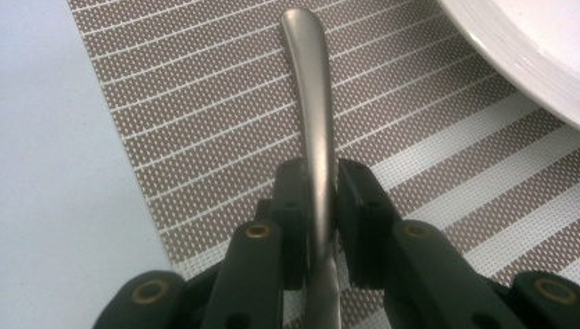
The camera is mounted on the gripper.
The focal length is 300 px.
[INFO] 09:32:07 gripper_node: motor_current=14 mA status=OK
camera to the point at (446, 34) longer than camera to the brown-and-white striped placemat at (207, 138)? Answer yes or no.
Yes.
When you look at this picture and think about how far things are from the camera, which would you say is nearer, the point at (75, 28) or the white plate at (525, 56)?
The white plate at (525, 56).
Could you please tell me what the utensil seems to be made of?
It seems to be made of metal with a smooth, silvery finish.
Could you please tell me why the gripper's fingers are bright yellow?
They're actually dark, nearly black.
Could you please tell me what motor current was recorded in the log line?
The recorded motor current was 14 mA.
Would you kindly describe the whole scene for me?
A dark gripper is positioned around a shiny utensil handle that lies over a woven, striped placemat. Part of a round white dish shows in the upper right corner, and a plain pale surface is visible on the left.
